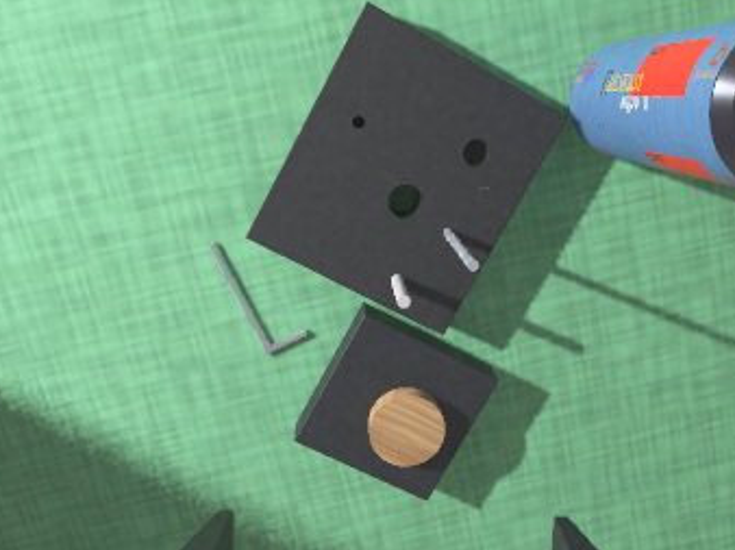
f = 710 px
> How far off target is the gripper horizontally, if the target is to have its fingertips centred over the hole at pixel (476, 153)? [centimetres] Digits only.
7.8
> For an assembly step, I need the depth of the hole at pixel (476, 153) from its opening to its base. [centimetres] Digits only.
0.7
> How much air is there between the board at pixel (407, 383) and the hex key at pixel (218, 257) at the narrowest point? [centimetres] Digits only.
1.6
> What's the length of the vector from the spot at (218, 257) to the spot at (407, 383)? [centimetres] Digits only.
10.5
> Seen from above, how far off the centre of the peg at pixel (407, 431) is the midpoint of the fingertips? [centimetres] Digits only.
6.9
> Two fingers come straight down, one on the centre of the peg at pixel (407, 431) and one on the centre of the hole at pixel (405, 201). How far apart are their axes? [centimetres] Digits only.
10.5
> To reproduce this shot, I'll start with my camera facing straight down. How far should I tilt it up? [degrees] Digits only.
15
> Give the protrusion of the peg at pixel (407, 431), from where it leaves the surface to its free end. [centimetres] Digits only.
0.9
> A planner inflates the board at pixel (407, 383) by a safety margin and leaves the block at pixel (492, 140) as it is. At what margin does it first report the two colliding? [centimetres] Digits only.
0.7
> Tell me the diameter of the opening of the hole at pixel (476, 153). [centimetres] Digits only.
1.2
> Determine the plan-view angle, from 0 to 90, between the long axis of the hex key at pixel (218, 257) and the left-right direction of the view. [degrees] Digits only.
65
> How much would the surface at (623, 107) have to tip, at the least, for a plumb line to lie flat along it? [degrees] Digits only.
0
